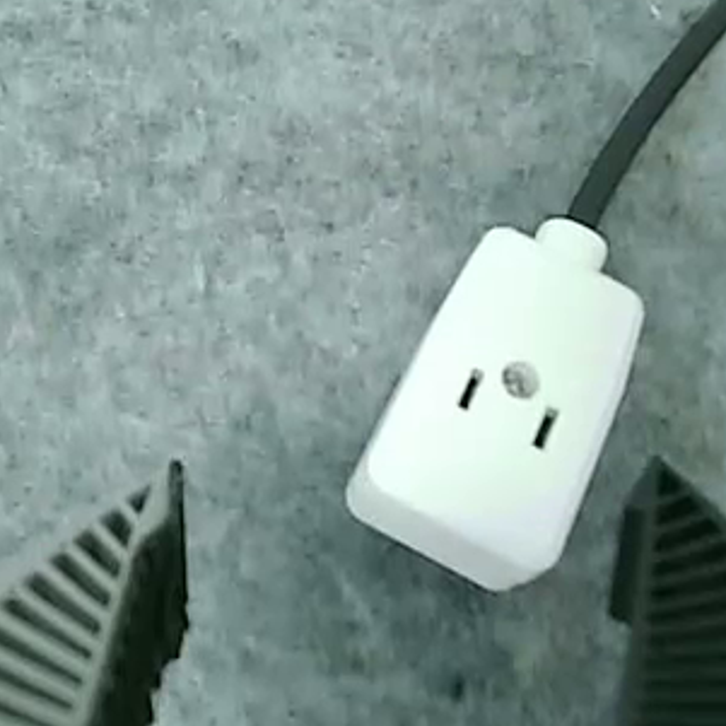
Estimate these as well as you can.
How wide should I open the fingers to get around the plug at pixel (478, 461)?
0.029 m
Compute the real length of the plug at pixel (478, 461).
0.057 m
